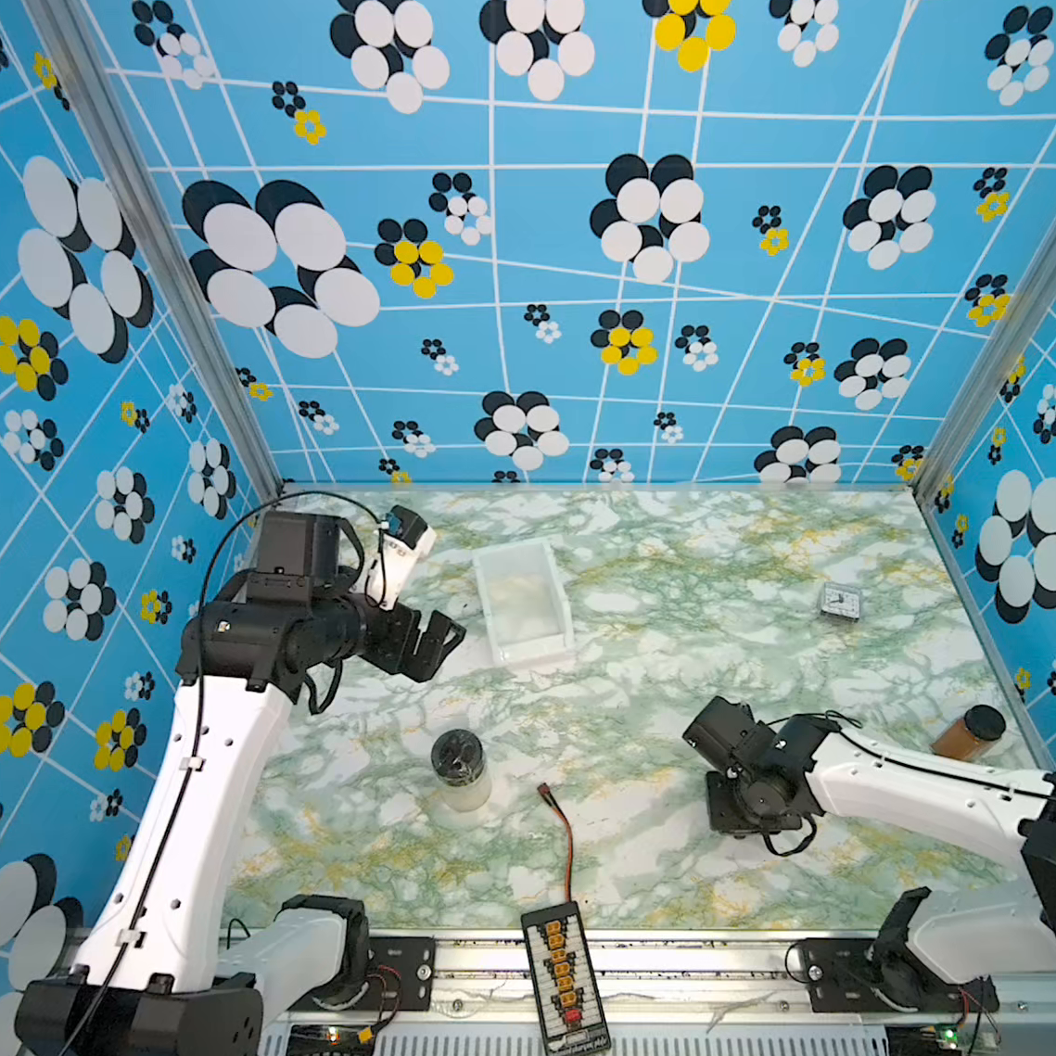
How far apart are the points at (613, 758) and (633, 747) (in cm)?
3.2
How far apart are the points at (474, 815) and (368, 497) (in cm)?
60.4
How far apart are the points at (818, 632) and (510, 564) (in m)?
0.478
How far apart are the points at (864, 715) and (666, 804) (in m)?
0.312
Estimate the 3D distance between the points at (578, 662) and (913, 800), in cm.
53.9
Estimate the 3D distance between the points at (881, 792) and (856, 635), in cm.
52.2
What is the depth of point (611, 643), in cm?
102.4
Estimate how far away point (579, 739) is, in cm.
92.8
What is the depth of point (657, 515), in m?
1.185
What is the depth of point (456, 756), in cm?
79.9
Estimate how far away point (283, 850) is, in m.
0.842
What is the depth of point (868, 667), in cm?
99.2
